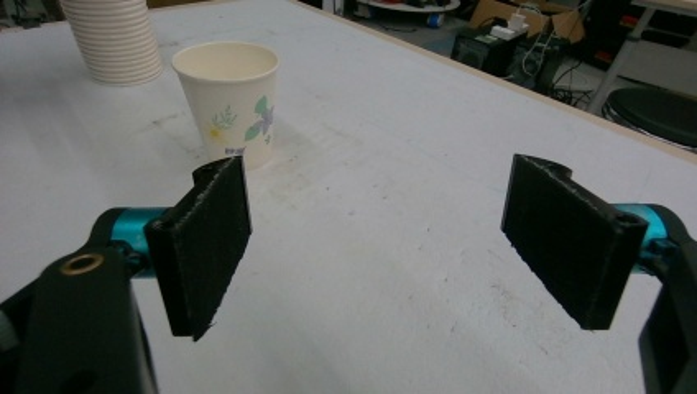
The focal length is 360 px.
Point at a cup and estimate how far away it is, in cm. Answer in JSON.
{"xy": [230, 99], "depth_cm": 23.5}
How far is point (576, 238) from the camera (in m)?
0.081
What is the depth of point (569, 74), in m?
2.125
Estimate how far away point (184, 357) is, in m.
0.176
